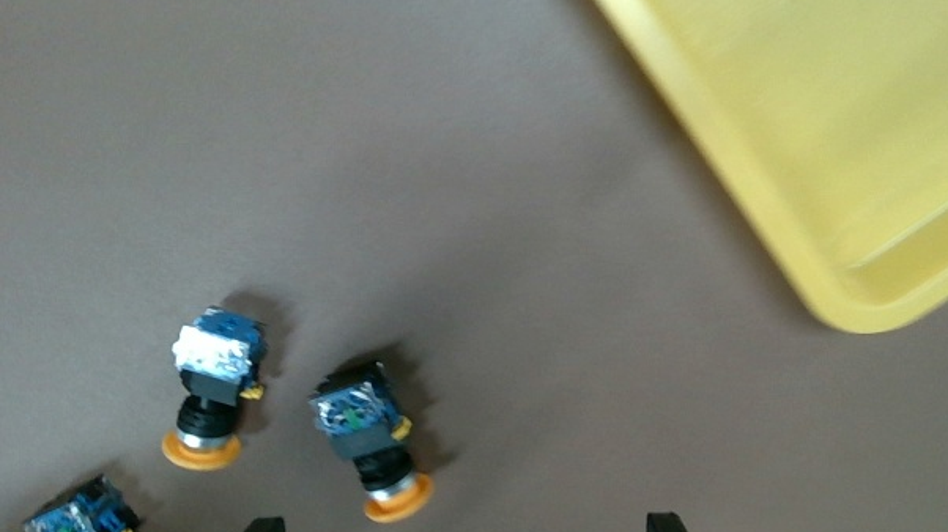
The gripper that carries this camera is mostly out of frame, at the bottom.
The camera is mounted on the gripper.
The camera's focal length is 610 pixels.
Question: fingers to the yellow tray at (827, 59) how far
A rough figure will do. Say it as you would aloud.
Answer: twenty-six centimetres

